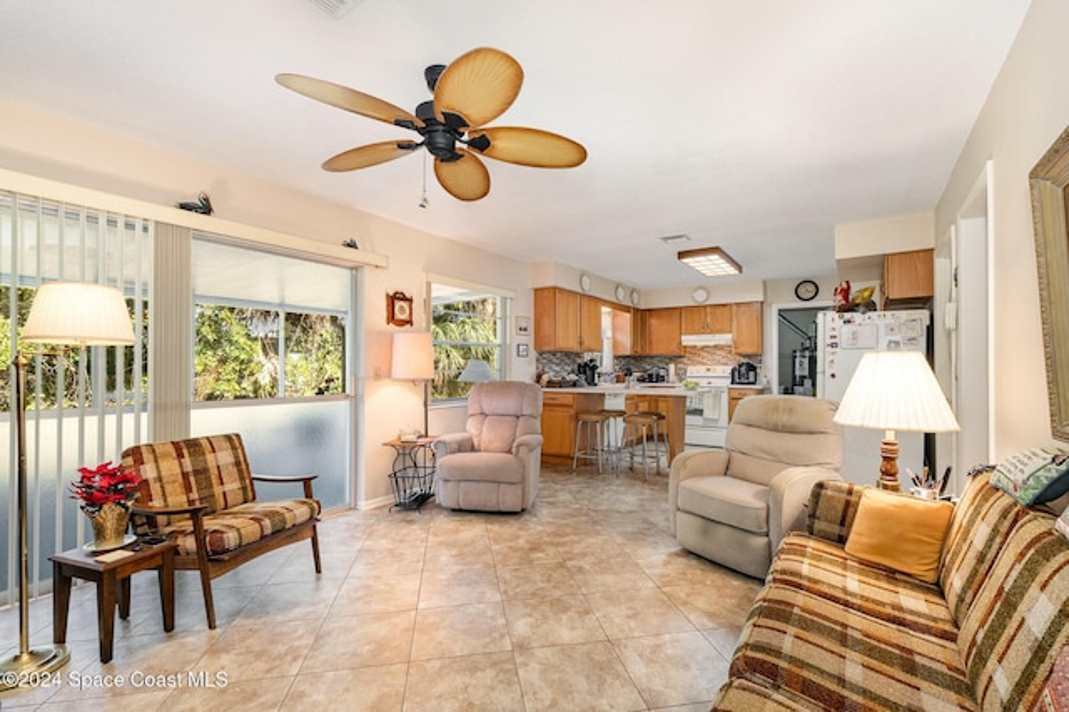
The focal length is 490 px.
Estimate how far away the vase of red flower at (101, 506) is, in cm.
207.8
